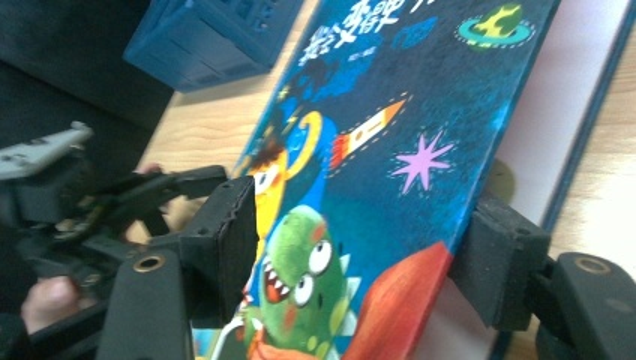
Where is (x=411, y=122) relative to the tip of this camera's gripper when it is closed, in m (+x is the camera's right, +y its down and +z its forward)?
(0.024, -0.029, 0.001)

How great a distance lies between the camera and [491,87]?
9.0 centimetres

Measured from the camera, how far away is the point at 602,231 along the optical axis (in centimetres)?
10.0

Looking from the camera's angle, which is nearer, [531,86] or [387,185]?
[387,185]

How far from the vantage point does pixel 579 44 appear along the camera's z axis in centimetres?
12.6

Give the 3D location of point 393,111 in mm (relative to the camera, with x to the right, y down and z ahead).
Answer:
(31, -28, 131)

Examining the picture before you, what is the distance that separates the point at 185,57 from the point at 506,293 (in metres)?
0.38

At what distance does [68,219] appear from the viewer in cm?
21.3

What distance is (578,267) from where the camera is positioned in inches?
2.42

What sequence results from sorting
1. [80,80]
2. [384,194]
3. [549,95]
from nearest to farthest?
[384,194] < [549,95] < [80,80]

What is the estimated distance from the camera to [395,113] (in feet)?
0.42

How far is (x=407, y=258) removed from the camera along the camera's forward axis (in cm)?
8.5

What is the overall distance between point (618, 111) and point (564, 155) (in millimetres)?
20

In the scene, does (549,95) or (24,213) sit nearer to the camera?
(549,95)

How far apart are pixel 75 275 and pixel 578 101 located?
10.44 inches

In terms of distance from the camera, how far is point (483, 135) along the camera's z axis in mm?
85

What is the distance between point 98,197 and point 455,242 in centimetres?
25.6

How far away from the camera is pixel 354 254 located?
99mm

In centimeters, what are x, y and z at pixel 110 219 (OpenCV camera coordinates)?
(-14.9, 2.8, 23.4)

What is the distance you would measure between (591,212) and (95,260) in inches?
9.86

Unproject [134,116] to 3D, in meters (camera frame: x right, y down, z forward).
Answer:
(-0.642, -0.228, 1.141)

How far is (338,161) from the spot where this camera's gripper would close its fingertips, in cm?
4.3

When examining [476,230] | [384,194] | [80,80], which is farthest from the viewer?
[80,80]

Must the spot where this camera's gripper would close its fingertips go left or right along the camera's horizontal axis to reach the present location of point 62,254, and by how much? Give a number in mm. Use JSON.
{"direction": "left", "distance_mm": 169}

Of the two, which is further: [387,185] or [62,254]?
[62,254]

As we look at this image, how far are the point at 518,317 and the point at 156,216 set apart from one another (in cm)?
26.4

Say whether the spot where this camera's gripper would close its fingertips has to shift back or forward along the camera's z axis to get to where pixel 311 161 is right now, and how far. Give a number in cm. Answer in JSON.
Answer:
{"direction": "forward", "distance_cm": 6.0}
